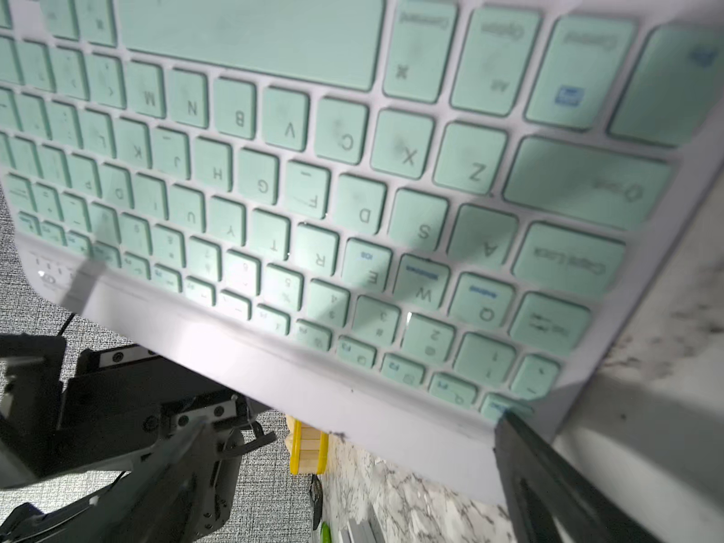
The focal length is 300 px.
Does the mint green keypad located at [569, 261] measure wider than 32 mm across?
No.
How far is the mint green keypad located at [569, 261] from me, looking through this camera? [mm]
73 mm.
